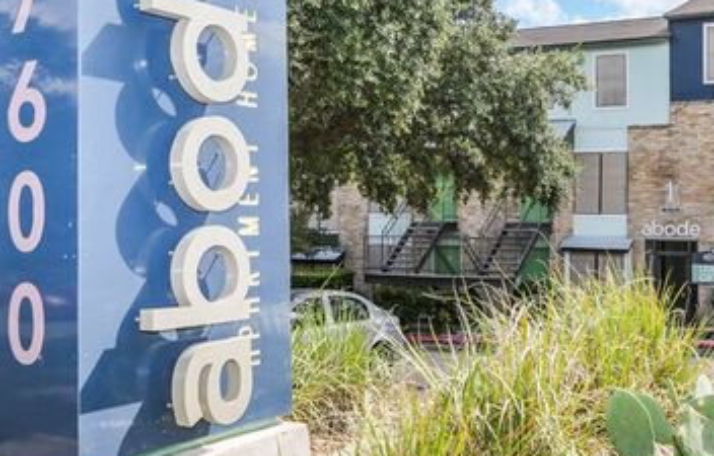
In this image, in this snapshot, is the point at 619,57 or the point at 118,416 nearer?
the point at 118,416

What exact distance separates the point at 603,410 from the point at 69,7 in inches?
120

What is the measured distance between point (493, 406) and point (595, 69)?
2173cm

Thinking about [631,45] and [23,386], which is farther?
[631,45]

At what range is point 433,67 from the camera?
12.5 m

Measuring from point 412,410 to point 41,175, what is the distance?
1.77 metres

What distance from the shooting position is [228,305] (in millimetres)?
3499

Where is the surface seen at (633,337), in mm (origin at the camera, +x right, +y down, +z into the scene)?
(1669, 661, 4912)

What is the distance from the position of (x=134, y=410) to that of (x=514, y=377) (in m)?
1.79

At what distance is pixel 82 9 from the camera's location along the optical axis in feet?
9.86

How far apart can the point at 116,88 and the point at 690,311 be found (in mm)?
21508

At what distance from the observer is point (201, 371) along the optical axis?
3401mm

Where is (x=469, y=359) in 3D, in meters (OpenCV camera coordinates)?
(0.58, 0.68, 4.28)

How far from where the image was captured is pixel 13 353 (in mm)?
3158

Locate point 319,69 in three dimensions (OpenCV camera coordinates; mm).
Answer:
(-490, -2150, 11500)

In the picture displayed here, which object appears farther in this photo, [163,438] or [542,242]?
[542,242]

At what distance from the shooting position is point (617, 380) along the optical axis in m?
4.54

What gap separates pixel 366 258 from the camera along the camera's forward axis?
87.1 ft

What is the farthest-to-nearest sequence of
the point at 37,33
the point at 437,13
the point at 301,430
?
the point at 437,13
the point at 301,430
the point at 37,33

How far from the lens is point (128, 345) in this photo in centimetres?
317

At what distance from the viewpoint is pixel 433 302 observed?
22.1m

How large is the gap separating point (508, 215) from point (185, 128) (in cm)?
2170

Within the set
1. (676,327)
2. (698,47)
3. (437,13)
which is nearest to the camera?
(676,327)
